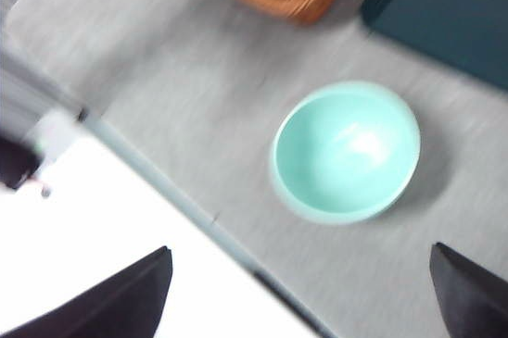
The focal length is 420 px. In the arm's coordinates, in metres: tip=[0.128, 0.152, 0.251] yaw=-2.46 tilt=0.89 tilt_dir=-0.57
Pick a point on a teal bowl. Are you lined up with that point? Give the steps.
Teal bowl: at (347, 151)
Spot straight below the gripper: (408, 324)
Gap right in the picture ~ -0.040 m
Gap up in the picture ~ 0.151 m
Picture right, in the arm's axes = (cos(yaw), sin(yaw)) = (cos(-2.46), sin(-2.46)) = (-0.777, -0.630)
Picture up, in the arm's axes = (-sin(yaw), cos(yaw)) = (0.630, -0.777)
Move = gap right * picture right + gap up * picture up = -0.040 * (-0.777, -0.630) + 0.151 * (0.630, -0.777) = (0.126, -0.092) m
New position = tip + move = (0.128, 0.152) + (0.126, -0.092) = (0.254, 0.060) m
Distance to move = sqrt(0.126**2 + (-0.092)**2) = 0.156 m
Lined up (within 0.02 m)? 0.156 >= 0.02, so no
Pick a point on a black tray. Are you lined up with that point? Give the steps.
Black tray: at (499, 19)
Spot straight below the gripper: (408, 324)
Gap right in the picture ~ 0.110 m
Gap up in the picture ~ 0.262 m
Picture right, in the arm's axes = (cos(yaw), sin(yaw)) = (cos(-2.46), sin(-2.46)) = (-0.777, -0.630)
Picture up, in the arm's axes = (-sin(yaw), cos(yaw)) = (0.630, -0.777)
Move = gap right * picture right + gap up * picture up = 0.110 * (-0.777, -0.630) + 0.262 * (0.630, -0.777) = (0.080, -0.273) m
New position = tip + move = (0.128, 0.152) + (0.080, -0.273) = (0.208, -0.121) m
Distance to move = sqrt(0.080**2 + (-0.273)**2) = 0.284 m
Lined up (within 0.02 m)? 0.284 >= 0.02, so no
